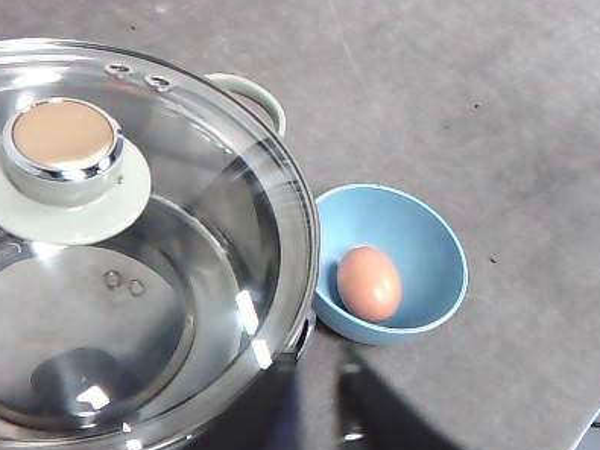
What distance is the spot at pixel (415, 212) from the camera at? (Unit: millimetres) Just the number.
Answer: 487
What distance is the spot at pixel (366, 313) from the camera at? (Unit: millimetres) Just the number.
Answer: 449
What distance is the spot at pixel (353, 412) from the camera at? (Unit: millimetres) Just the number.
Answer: 105
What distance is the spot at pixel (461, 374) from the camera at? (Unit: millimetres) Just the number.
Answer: 477
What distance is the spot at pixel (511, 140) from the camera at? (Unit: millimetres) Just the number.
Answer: 641
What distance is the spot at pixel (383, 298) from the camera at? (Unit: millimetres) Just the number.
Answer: 449
